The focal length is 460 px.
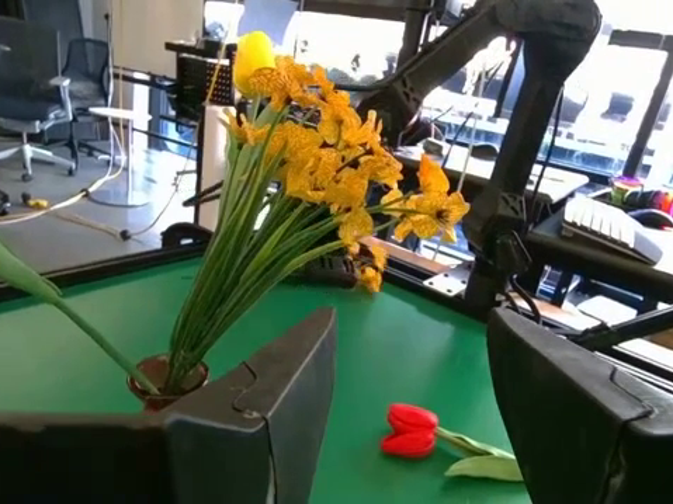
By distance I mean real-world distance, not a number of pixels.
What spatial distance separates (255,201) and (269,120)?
0.140ft

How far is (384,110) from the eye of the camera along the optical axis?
0.508 meters

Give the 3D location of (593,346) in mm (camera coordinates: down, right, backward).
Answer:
(118, 322, -546)

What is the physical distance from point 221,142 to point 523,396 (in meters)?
2.367

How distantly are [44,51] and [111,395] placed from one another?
4223 millimetres

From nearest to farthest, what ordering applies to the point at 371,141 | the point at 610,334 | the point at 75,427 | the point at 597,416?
1. the point at 75,427
2. the point at 597,416
3. the point at 371,141
4. the point at 610,334

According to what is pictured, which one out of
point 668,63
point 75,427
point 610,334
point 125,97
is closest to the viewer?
point 75,427

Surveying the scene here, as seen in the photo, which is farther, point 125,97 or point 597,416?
point 125,97

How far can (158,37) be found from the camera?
400.6 centimetres

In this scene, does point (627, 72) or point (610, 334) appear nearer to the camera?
point (610, 334)

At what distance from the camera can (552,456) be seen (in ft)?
0.227

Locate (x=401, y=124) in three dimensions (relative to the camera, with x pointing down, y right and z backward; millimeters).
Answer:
(-143, 73, -509)

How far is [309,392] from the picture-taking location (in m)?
0.080

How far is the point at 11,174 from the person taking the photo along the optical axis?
369.1 centimetres

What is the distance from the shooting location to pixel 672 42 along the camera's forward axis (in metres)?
2.402

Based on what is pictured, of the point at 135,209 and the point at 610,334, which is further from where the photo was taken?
the point at 135,209

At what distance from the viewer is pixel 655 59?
2.444 meters

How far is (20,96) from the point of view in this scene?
3.624 meters

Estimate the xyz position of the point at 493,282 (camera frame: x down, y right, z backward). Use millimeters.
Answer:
(42, 216, -611)

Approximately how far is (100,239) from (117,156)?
1687 millimetres

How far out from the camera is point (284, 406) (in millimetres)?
66

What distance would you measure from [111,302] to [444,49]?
473 millimetres

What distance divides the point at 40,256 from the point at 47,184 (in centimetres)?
131.7
